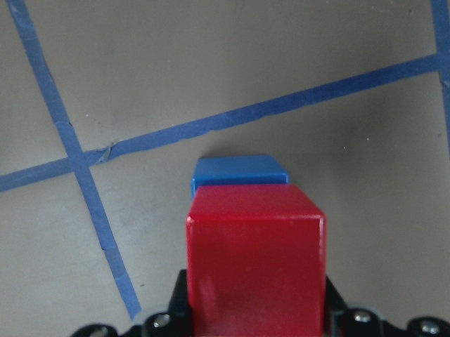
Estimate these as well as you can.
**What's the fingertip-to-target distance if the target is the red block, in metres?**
0.060 metres

